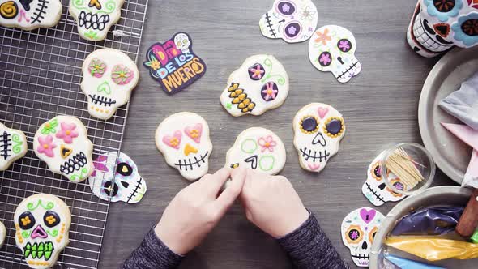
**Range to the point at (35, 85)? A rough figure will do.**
87 centimeters

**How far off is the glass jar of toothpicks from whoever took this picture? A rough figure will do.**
89 centimeters

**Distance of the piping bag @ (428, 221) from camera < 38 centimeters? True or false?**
false

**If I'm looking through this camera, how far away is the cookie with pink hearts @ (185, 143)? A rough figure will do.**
87 centimeters

